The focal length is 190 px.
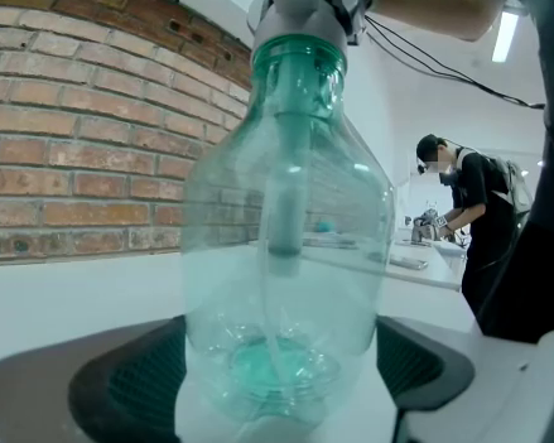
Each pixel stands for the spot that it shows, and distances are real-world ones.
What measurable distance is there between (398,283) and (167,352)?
0.40 meters

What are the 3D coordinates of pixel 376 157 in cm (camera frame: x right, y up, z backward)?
(87.6, 57.8, -152.3)

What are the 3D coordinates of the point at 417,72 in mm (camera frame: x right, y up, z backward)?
(2019, 2229, -1993)

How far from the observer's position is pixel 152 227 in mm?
415

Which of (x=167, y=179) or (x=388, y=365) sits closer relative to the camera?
(x=388, y=365)

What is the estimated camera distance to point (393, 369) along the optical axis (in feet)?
0.19

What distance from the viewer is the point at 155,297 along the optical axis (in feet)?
0.74

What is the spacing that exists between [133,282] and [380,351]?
33.4 cm

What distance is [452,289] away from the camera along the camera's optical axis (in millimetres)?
273

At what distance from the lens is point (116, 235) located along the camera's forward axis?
0.35 meters

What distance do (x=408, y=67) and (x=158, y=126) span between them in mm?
3303

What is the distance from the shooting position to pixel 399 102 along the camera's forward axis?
100.78 inches

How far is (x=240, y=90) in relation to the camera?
57.1 centimetres

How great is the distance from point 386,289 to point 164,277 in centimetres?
39.2

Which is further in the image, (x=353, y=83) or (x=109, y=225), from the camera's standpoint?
(x=353, y=83)

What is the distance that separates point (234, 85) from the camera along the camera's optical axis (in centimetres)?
55.0

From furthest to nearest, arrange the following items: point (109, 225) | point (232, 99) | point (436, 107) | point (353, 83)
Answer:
1. point (436, 107)
2. point (353, 83)
3. point (232, 99)
4. point (109, 225)
